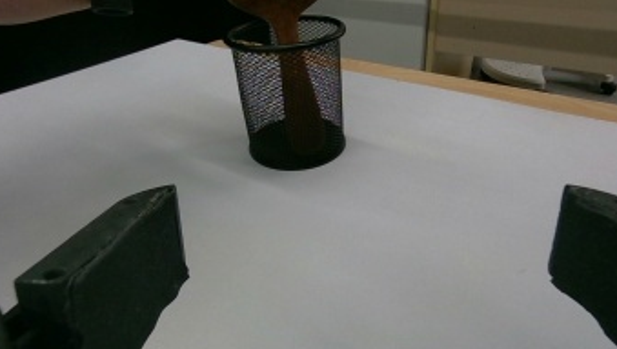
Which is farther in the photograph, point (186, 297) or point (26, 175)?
point (26, 175)

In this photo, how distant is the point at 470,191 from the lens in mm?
275

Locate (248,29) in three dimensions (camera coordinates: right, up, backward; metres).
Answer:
(-0.048, 0.116, -0.318)

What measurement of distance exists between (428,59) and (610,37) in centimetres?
57.0

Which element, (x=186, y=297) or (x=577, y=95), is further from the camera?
(x=577, y=95)

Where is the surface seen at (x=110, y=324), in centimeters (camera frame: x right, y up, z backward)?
(-3.4, -2.6, -6.9)

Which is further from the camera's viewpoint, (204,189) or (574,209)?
(204,189)

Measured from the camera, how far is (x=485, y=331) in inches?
7.28

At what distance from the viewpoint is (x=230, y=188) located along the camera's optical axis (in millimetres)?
301

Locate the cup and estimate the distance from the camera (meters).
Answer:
[297, 93], 0.286 meters

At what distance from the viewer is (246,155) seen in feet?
1.117

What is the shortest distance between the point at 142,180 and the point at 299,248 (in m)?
0.151

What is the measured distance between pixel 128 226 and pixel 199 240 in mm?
187

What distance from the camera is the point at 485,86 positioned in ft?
1.538

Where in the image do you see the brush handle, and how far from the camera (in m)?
[297, 57], 0.269 m

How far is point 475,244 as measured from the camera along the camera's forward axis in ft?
0.761

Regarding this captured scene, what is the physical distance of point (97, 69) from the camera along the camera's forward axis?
1.846ft

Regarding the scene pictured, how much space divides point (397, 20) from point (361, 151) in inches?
50.99

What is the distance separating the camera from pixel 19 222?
28.6cm
